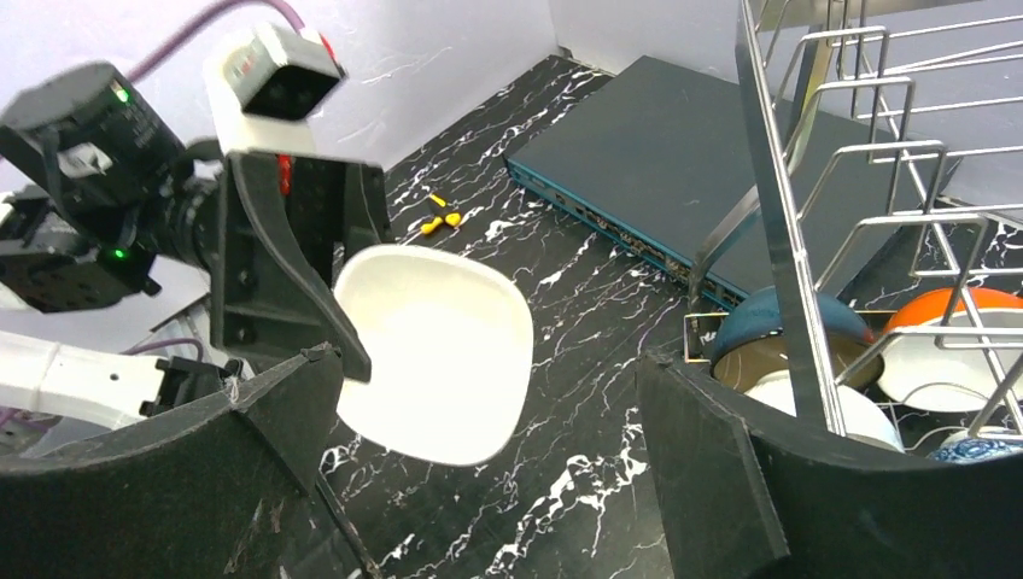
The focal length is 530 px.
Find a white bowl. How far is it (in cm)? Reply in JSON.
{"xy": [438, 313], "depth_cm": 25.2}
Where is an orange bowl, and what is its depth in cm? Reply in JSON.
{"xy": [925, 308], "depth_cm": 37.6}
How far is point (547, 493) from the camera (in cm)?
49.5
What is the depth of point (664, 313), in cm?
57.9
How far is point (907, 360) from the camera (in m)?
0.43
